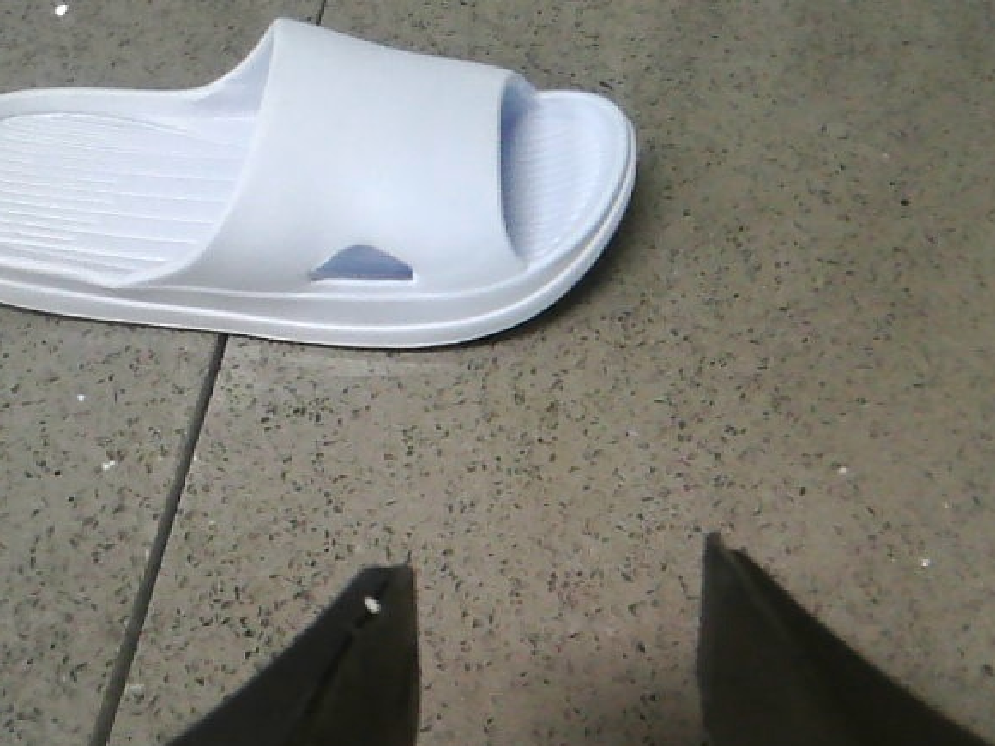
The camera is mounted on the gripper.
**Question:** Vertically, in the gripper's view, how far is the slipper seen at (347, 192) from the jaws' center line?
**Answer:** 38 mm up

**Question:** Along the gripper's pointing direction, would the slipper seen at (347, 192) lie beyond a 97 mm advance? (Y/N)
**Answer:** Y

**Question:** Relative to the gripper, how far over to the left or right is the slipper seen at (347, 192)?
**Answer:** 61 mm to the left

